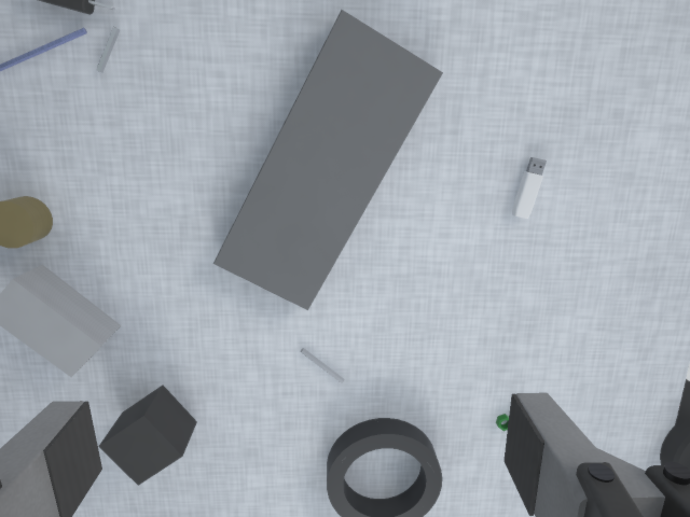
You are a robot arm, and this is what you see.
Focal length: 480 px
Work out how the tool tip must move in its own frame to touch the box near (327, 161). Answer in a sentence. Seen from the gripper's frame, the fingertips reach the box near (327, 161) by moving 0 centimeters to the right, 4 centimeters up and 25 centimeters forward.
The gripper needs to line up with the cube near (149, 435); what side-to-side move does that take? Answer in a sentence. I need to move sideways to line up with the cube near (149, 435), and the move is 14 centimeters to the left.
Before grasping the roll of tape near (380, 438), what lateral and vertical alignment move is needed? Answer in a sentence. Depth aside, aligning with the roll of tape needs a move of 5 centimeters to the right and 20 centimeters down.
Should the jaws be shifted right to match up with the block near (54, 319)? nope
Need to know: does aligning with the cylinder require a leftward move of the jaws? yep
